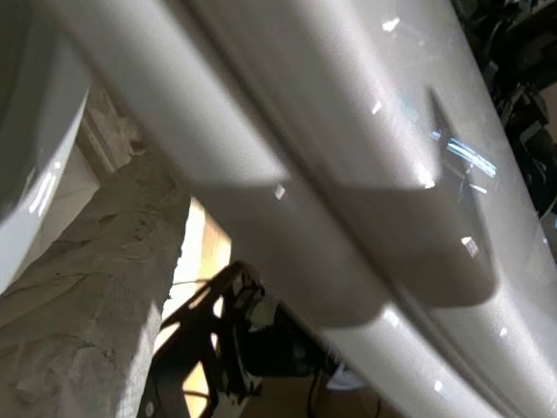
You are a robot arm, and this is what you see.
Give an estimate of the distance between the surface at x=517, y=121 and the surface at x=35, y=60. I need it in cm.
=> 32.5
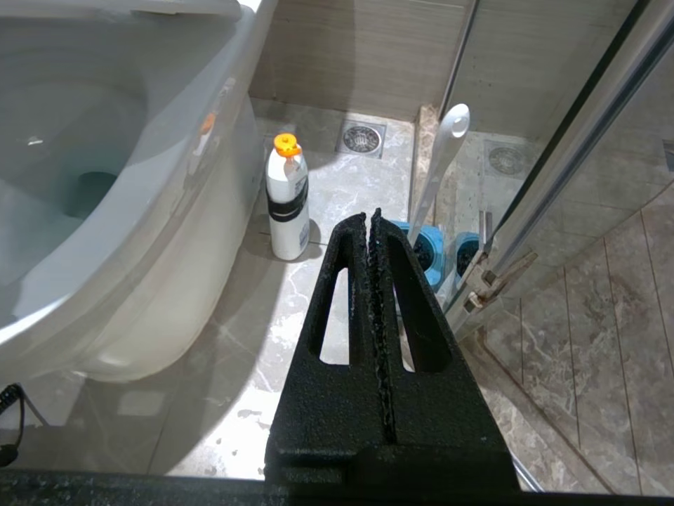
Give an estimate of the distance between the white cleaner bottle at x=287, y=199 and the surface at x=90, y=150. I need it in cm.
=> 26.2
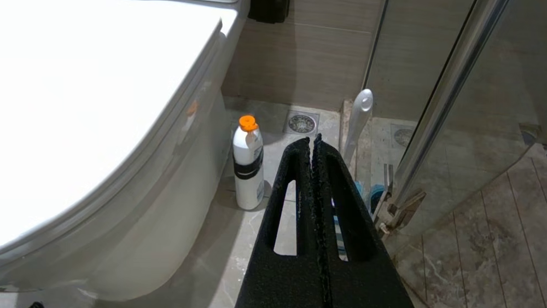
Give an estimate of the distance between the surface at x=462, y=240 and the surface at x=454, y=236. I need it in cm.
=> 1.7
